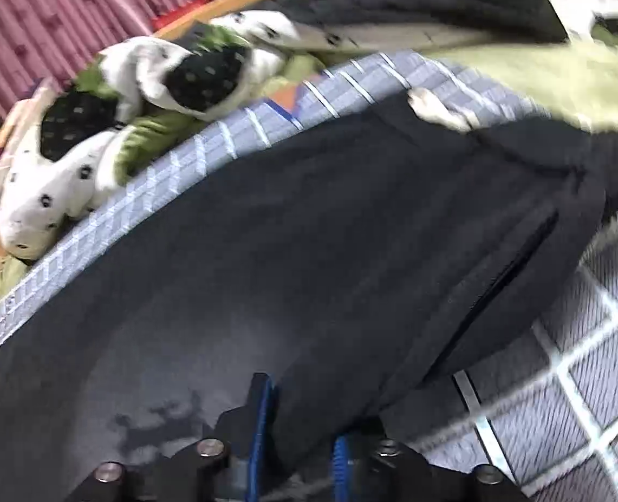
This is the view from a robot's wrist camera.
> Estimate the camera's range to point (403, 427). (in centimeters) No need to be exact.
12
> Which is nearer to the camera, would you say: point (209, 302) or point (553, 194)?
point (553, 194)
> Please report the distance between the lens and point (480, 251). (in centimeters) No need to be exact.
12
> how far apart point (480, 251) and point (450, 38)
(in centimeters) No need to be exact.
53
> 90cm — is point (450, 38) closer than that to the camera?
yes
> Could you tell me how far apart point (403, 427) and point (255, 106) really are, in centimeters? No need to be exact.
43
